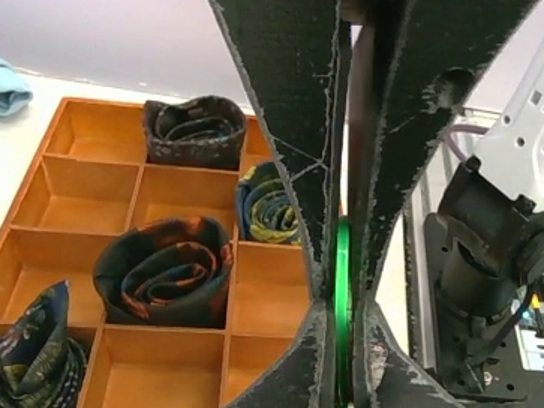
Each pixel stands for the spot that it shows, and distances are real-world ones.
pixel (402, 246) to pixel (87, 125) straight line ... 320 mm
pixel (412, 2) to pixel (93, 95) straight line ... 627 mm
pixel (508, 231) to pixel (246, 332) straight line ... 192 mm
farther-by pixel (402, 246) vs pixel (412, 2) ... 465 mm
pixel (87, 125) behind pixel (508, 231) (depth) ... 207 mm
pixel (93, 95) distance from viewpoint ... 667 mm
